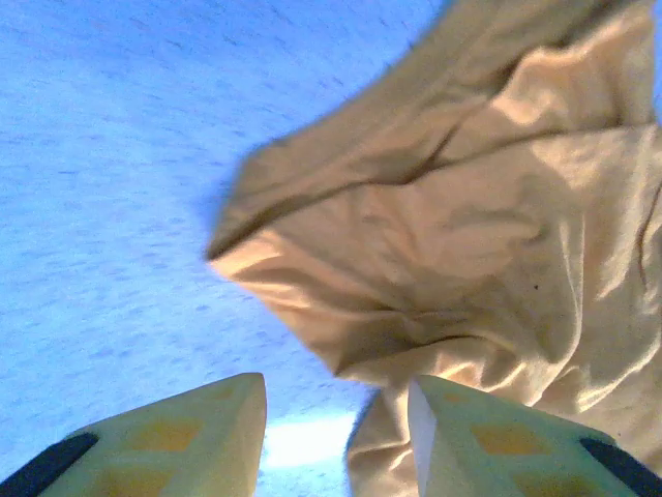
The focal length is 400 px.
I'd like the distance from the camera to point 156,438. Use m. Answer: 0.070 m
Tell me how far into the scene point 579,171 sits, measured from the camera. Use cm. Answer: 23.0 cm
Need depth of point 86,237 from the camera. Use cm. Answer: 21.1 cm
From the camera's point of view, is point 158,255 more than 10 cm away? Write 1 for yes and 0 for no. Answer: 1
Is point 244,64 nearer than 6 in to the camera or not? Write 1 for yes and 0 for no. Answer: 0
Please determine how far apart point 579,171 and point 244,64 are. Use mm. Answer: 196 mm
